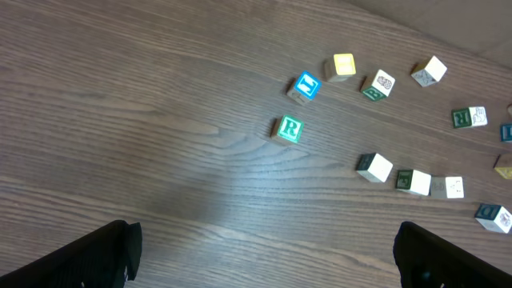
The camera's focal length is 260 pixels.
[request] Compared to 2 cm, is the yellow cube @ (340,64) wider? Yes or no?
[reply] Yes.
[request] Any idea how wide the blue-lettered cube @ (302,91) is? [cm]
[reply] About 3.3 cm.
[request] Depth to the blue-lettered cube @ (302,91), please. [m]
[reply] About 0.344 m.
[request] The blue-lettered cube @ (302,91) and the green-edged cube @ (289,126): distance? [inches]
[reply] About 2.0 in.
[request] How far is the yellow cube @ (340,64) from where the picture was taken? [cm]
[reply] About 36.0 cm.
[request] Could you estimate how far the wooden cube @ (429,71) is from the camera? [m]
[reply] About 0.395 m.
